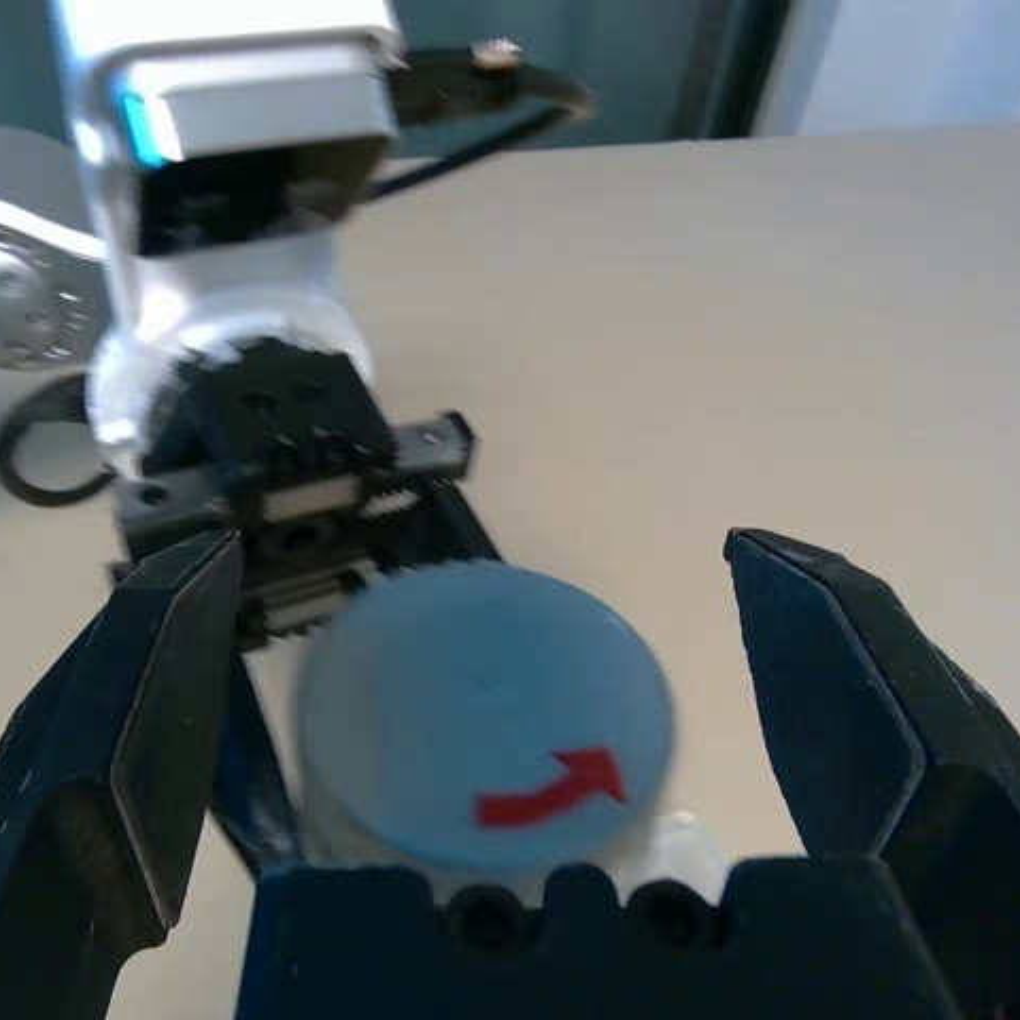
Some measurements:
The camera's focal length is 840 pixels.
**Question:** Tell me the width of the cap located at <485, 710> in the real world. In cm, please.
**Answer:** 5.0cm.

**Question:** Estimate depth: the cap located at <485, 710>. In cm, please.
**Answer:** 11.1cm.

